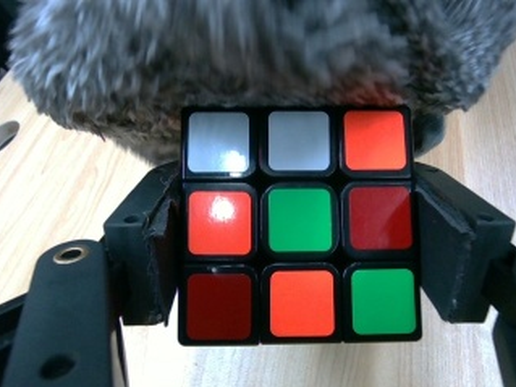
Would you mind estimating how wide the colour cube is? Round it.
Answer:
Close to 2 inches.
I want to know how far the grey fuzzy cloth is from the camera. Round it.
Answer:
3 inches, roughly.
